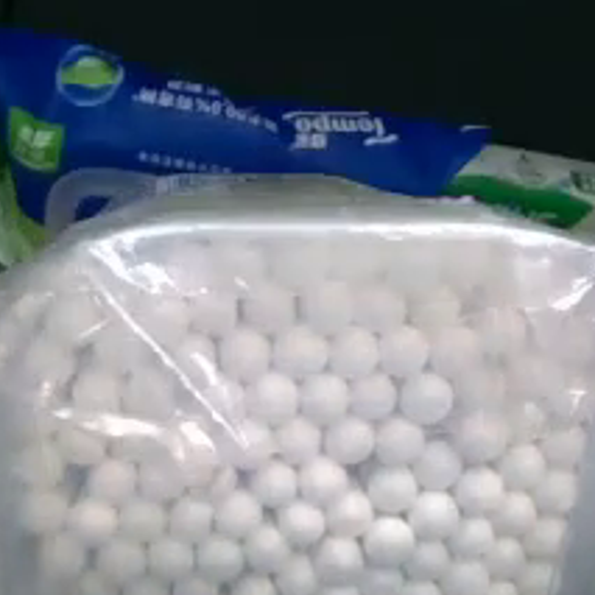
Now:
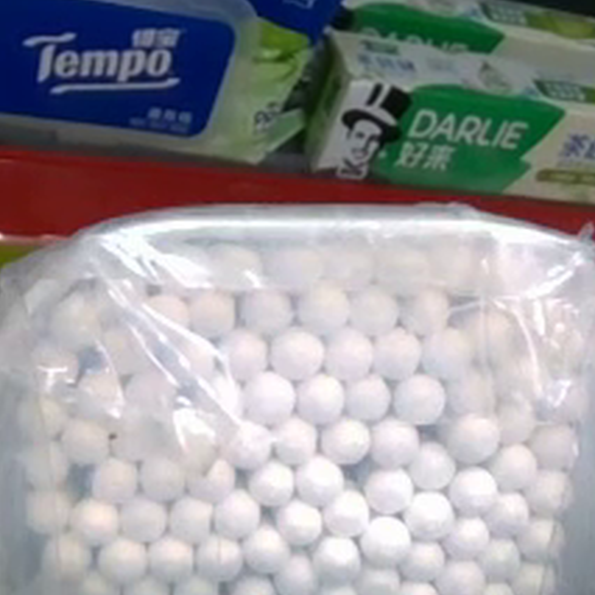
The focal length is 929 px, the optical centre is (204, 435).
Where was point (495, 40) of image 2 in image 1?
[583, 211]
